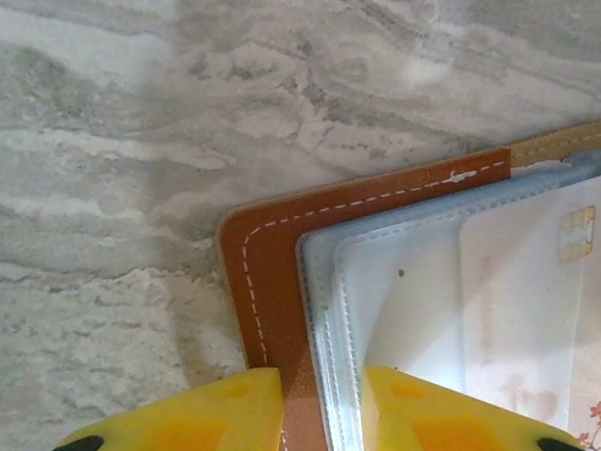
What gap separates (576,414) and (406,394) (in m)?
0.066

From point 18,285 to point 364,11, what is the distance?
0.070 metres

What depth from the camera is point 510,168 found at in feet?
0.300

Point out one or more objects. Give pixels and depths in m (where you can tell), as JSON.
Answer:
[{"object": "holder", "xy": [265, 276], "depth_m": 0.083}, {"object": "table", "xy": [68, 168], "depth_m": 0.070}, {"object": "clear sleeve", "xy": [402, 312]}]

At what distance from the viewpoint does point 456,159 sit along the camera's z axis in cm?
8.9

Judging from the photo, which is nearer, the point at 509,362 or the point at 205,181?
the point at 205,181

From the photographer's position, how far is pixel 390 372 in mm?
85

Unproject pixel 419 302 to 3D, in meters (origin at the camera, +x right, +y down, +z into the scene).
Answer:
(0.022, 0.014, 0.088)

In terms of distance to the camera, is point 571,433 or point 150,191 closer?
point 150,191

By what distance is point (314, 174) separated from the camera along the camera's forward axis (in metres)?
0.083

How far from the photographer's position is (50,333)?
0.260 feet

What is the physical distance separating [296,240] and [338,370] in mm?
28

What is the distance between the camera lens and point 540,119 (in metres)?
0.094

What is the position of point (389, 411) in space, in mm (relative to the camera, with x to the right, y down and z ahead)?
(13, 28, 70)

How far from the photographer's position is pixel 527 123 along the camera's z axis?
0.093m

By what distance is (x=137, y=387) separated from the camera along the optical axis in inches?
3.47

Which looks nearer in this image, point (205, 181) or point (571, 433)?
point (205, 181)
